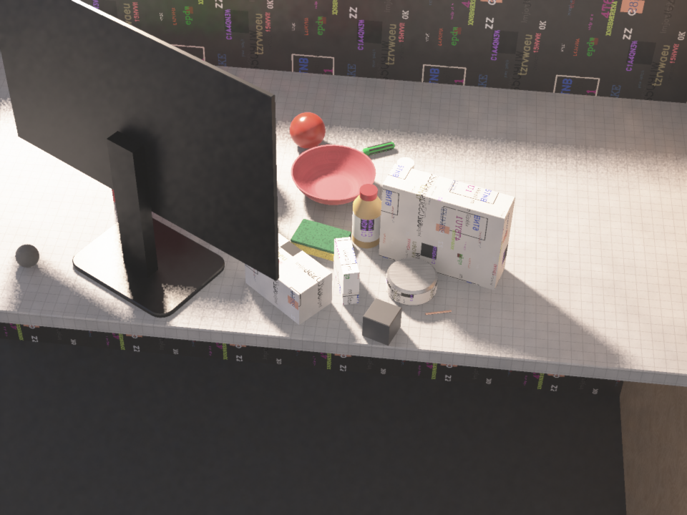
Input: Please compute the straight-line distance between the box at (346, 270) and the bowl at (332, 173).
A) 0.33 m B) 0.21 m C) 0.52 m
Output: A
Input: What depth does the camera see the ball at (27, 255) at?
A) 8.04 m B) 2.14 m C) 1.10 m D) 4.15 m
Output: B
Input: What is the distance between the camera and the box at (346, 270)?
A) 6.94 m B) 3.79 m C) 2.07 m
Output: C
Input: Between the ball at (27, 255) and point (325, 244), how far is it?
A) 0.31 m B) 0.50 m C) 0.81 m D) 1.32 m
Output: B
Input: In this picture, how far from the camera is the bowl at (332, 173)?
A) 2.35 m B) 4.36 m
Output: A
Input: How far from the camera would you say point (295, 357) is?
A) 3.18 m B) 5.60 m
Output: A
